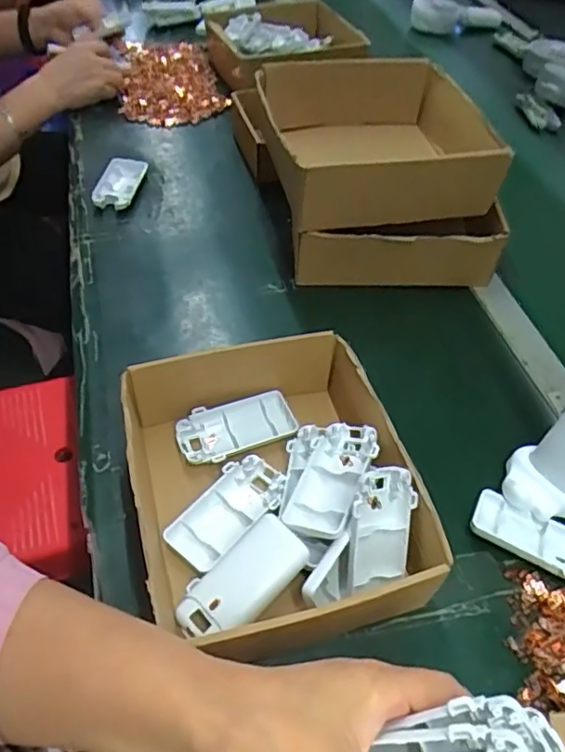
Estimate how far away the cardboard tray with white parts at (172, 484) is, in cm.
42.3
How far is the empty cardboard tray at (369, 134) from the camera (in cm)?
61.8
